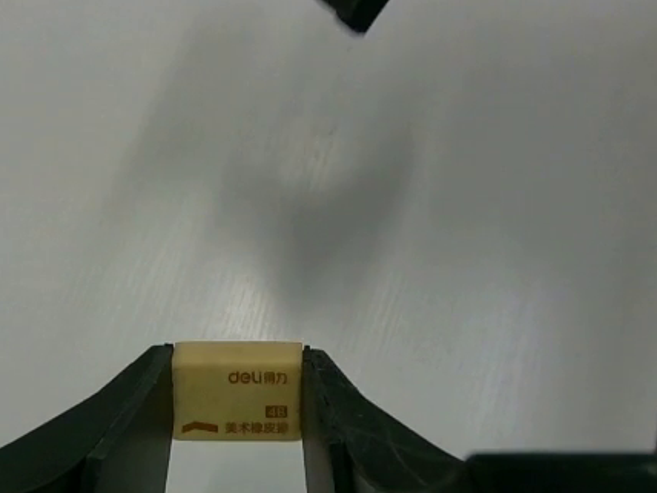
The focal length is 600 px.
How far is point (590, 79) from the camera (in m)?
0.397
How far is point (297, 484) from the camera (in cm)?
32.8
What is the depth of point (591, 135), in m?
0.386
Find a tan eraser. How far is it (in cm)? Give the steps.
Pixel: (235, 389)
Opposite edges: (237, 343), (237, 440)
Size in the image = 440 − 343 = 97 px
Actual size ≈ 2.3 cm
Distance from the camera = focal length × actual size ÷ size in the image = 600 × 2.3 ÷ 97 = 14.2 cm
